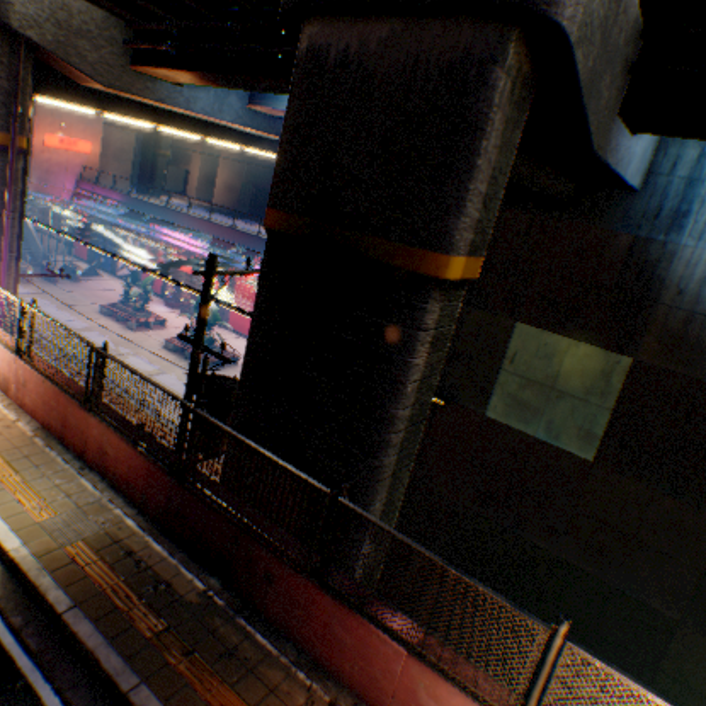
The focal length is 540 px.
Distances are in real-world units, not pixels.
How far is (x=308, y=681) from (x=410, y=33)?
8151mm

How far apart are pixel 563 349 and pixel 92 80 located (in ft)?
51.7

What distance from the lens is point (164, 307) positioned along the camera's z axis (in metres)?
40.3

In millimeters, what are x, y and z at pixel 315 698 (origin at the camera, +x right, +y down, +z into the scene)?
(-477, 3984, 6565)

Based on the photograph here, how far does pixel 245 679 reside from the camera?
6.49 metres

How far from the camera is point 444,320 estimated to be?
8.20 m

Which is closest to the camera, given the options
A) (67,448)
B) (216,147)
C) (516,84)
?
(516,84)

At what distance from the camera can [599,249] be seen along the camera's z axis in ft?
49.3

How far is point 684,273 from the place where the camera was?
14.2m

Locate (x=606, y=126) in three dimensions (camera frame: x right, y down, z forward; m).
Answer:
(4.11, -3.76, 9.35)

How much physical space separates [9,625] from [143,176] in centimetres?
5677

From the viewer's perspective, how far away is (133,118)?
59.3ft

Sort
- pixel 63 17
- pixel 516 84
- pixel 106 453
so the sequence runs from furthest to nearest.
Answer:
pixel 63 17 → pixel 106 453 → pixel 516 84

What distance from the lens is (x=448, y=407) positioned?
17.8m

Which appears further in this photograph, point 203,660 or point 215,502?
point 215,502

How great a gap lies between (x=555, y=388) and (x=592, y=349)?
1.46 meters

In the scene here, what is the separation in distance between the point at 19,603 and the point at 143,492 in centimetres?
227

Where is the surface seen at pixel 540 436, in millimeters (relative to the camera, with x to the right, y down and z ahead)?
(5209, 2303, 16488)

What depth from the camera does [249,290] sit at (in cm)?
3713

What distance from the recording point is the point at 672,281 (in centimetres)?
1433

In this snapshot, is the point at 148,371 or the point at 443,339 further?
the point at 148,371

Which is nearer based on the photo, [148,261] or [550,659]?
[550,659]

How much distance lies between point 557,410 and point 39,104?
46.6 metres
